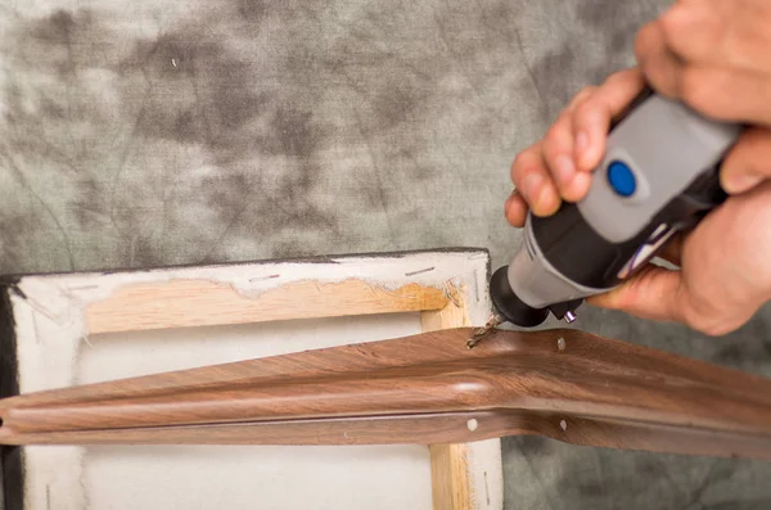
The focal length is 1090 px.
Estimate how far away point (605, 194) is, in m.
0.472
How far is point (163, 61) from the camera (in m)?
0.718
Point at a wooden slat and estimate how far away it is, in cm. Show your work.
Pixel: (251, 307)
Edge pixels: (86, 310), (446, 294)
Size in pixels = √((446 - 86)² + (310 - 294)²) = 360 px
Real size ≈ 21.1 cm
Distance from the camera = focal length × real size / size in pixels = 1090 × 21.1 / 360 = 63.9 cm
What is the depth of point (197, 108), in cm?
72.2
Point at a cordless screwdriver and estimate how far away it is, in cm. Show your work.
Pixel: (618, 211)
Edge pixels: (495, 324), (716, 121)
Size in pixels = √((716 - 495)² + (324 - 121)²) = 300 px
Real size ≈ 12.9 cm
Distance from the camera = focal length × real size / size in pixels = 1090 × 12.9 / 300 = 46.9 cm
